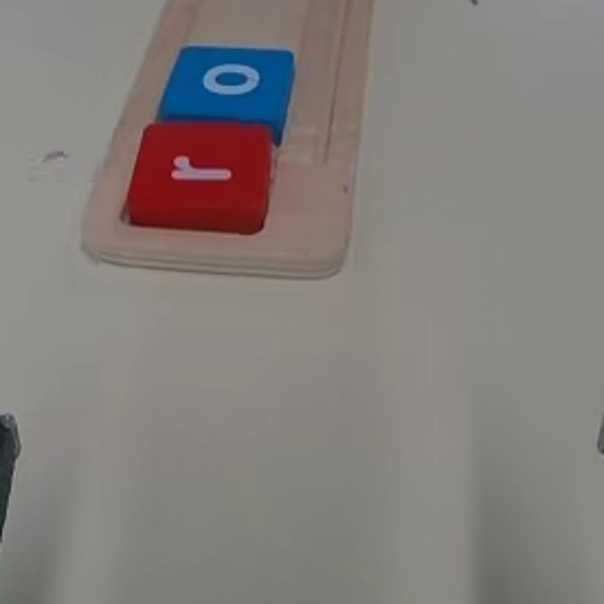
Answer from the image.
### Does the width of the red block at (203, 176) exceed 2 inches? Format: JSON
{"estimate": false}

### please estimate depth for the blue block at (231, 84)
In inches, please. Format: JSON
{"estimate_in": 9}

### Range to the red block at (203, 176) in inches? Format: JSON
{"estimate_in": 8}

